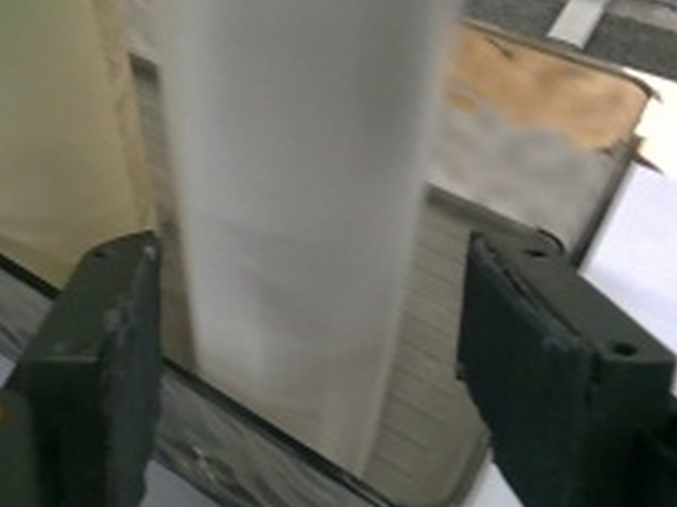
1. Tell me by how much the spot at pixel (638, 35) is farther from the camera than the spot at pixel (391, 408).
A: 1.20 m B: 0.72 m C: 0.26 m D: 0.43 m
A
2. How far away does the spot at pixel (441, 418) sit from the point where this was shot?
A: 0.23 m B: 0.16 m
A
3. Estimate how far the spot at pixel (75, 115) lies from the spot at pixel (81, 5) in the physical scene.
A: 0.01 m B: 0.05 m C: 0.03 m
C
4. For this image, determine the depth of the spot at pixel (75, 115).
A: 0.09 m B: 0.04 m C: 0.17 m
C
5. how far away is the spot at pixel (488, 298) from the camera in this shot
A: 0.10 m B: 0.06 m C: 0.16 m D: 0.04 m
A
